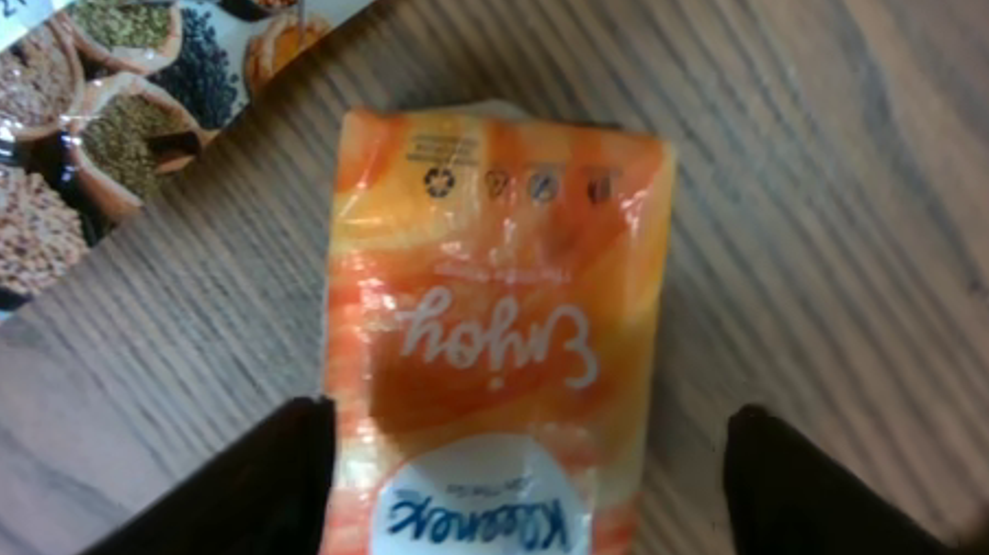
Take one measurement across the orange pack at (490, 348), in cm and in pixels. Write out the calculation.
True span ≈ 5.0 cm
Edge pixels: (326, 333), (652, 364)
Apparent span = √((652 - 326)² + (364 - 333)²) = 327 px
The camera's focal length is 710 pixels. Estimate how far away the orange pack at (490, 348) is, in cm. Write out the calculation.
Distance from the camera = focal length · true span / apparent span = 710 · 5.0 / 327 = 10.9 cm
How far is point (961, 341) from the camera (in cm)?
13.4
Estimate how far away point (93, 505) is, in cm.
13.8
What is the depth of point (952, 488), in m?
0.136
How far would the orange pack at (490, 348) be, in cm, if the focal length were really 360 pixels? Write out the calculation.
Distance from the camera = focal length · true span / apparent span = 360 · 5.0 / 327 = 5.5 cm
